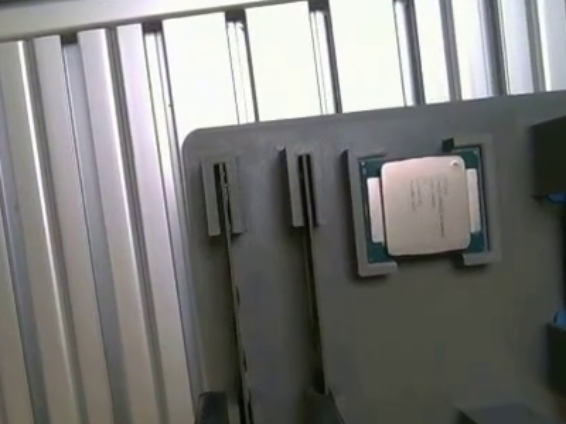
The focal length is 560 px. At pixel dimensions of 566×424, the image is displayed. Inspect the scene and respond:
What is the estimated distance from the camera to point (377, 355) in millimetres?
264

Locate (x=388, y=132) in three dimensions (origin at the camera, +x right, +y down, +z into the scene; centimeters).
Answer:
(4.8, -3.6, 26.8)

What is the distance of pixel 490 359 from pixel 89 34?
0.807 feet

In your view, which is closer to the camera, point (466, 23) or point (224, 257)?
point (224, 257)

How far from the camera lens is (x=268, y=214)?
261 mm

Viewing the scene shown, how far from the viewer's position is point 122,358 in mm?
261

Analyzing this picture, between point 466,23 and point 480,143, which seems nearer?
point 480,143

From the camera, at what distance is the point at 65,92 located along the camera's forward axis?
264 millimetres

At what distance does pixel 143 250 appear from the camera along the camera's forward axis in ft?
0.868

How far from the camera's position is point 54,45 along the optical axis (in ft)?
0.866

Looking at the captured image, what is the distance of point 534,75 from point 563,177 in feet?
0.197

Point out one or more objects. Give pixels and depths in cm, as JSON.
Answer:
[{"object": "processor chip", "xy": [425, 204], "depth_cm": 25.4}, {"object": "grey fixture", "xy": [430, 363], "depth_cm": 26.7}, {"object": "slatted table", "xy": [51, 221], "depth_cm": 26.1}, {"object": "ram", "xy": [242, 334], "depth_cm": 25.8}]

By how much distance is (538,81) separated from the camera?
0.939 ft

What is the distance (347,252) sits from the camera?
0.866 feet

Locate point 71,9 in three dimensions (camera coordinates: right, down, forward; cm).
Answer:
(-10.2, -9.8, 26.5)

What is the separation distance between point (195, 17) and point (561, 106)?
0.578 ft

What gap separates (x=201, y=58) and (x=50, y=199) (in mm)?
100
